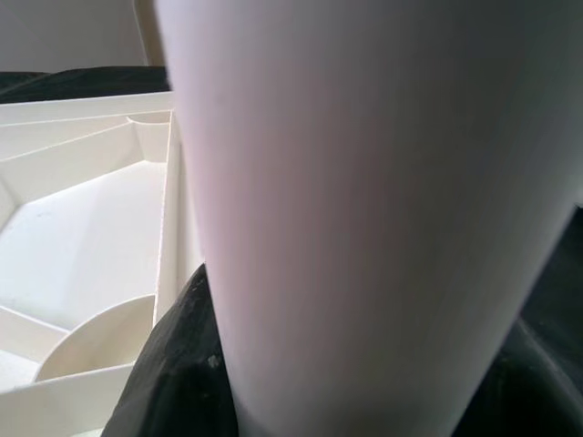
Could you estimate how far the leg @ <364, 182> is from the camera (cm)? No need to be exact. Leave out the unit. 5
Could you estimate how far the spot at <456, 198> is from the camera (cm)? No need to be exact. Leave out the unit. 5
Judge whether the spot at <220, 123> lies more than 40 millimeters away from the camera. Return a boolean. true
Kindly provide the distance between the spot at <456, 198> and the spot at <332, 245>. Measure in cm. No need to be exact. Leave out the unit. 2
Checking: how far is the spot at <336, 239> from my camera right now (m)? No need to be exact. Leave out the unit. 0.05
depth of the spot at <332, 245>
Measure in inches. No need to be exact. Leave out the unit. 2
